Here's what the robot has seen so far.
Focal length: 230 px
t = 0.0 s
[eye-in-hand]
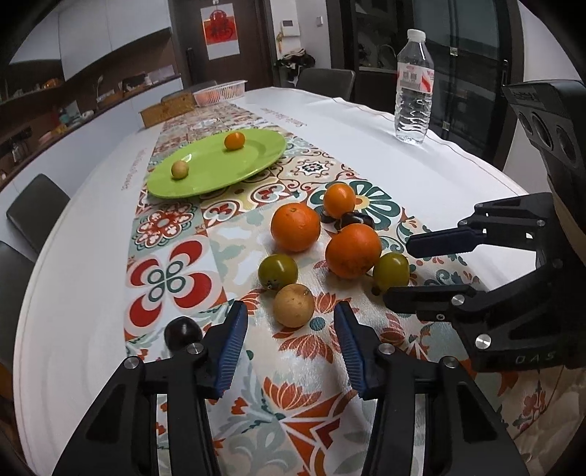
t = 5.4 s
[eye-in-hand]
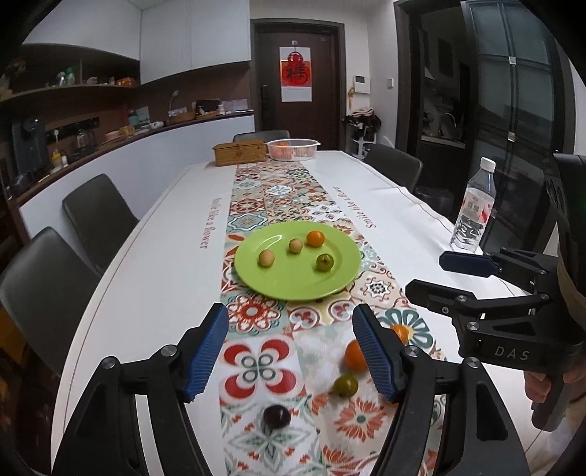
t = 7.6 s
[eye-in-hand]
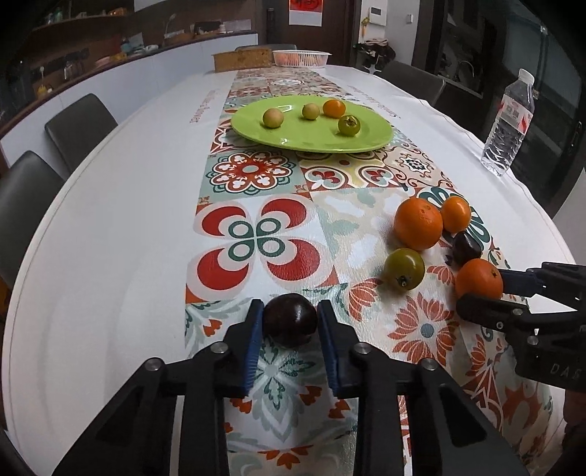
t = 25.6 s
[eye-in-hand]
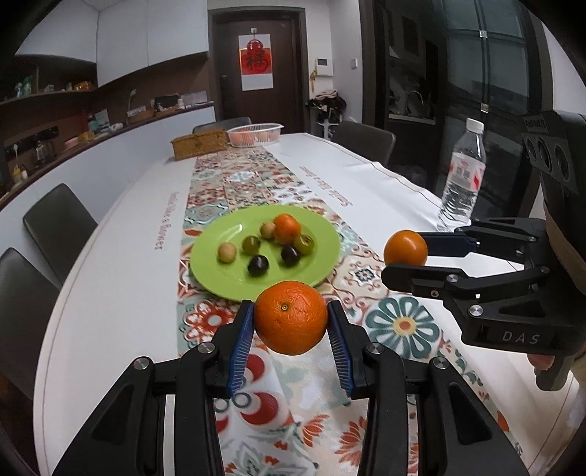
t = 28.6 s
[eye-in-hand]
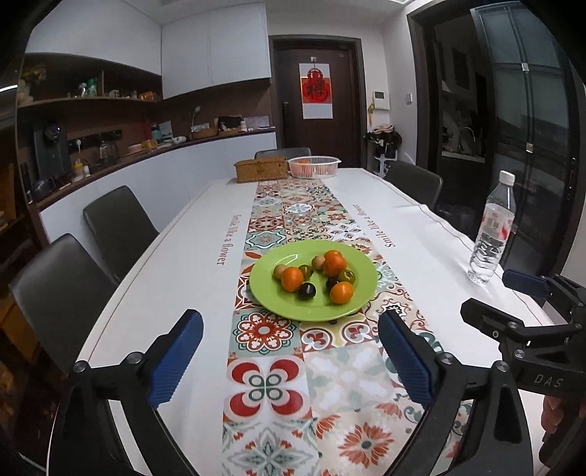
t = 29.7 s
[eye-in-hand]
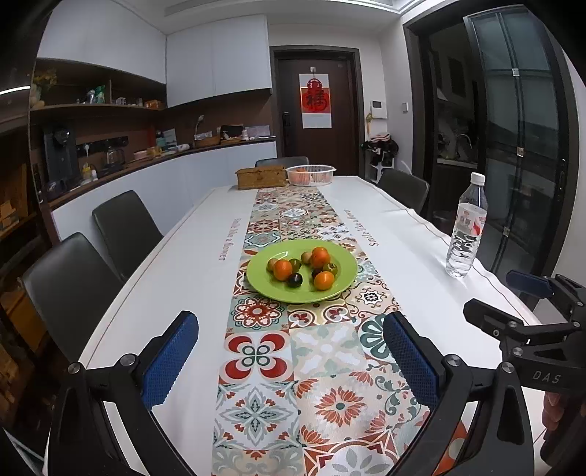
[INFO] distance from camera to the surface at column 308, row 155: 2381 millimeters
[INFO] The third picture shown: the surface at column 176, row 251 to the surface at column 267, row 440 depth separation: 69 millimeters
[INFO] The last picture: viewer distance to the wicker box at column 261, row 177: 1100 millimeters
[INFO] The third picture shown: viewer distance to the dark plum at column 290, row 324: 104 millimeters
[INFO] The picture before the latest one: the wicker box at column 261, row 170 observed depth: 1022 millimeters
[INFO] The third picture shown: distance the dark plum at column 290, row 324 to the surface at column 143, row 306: 100 millimeters
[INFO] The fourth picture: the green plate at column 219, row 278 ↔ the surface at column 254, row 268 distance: 47 millimeters
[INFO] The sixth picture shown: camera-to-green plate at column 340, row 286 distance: 374 millimeters
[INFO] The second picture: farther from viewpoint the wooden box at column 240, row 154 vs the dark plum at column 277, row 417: The wooden box
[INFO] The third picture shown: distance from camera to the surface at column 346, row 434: 84 millimeters
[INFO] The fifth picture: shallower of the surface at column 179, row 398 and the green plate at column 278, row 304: The surface at column 179, row 398
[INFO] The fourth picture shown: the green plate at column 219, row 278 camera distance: 276 millimeters
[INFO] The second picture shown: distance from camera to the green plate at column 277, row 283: 344 millimeters
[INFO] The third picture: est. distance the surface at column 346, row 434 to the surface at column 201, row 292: 118 millimeters
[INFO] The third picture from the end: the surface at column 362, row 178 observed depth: 557 millimeters
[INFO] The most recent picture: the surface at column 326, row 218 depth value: 703 millimeters
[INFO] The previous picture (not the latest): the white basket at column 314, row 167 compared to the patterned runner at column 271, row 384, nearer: The patterned runner
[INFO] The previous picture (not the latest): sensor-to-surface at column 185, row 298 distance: 368 millimeters
